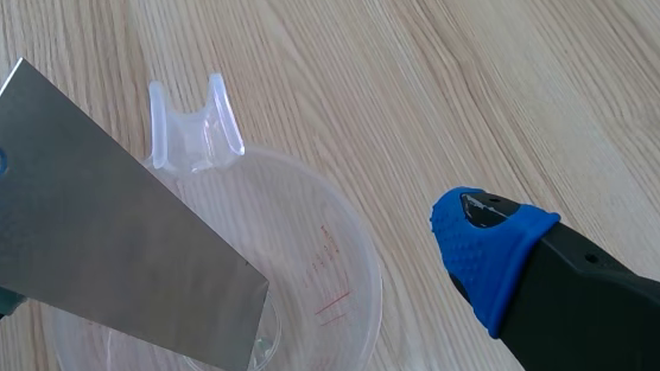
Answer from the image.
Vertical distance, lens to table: 22.8 cm
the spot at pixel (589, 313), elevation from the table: 16.1 cm
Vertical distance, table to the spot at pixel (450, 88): 0.0 cm
